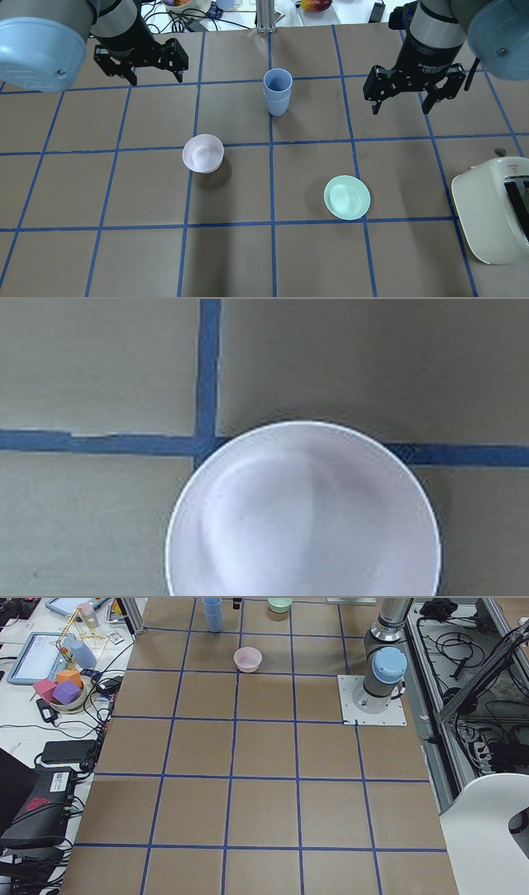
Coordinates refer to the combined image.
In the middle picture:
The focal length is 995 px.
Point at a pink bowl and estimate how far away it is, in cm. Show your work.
Position in the image: (304, 556)
Edges: (164, 558), (442, 558)
Apparent size = 442 - 164 = 278 px
Actual size ≈ 12.4 cm
Depth = focal length * actual size / apparent size = 995 * 12.4 / 278 = 44.4 cm
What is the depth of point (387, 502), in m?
0.460
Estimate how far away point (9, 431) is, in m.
0.477
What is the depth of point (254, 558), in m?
0.475
